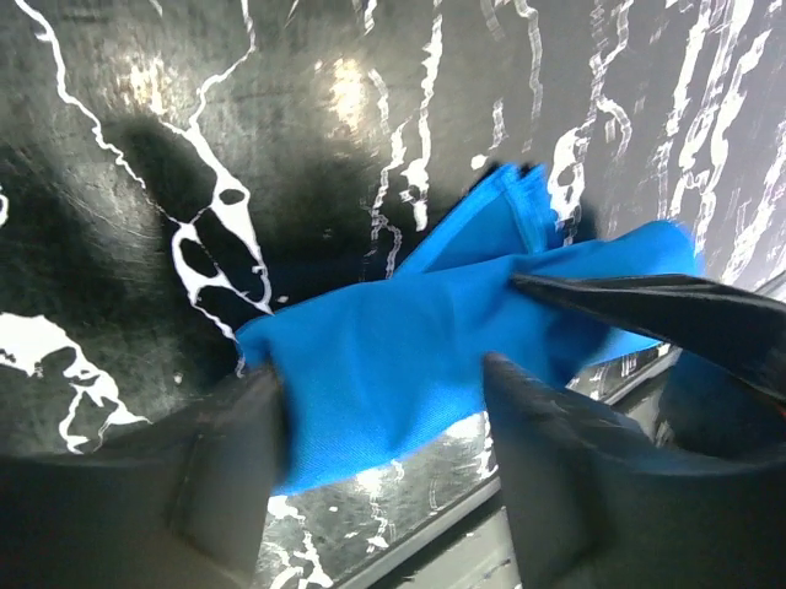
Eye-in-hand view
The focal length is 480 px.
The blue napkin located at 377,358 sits 0.004 metres from the gripper's fingertips.
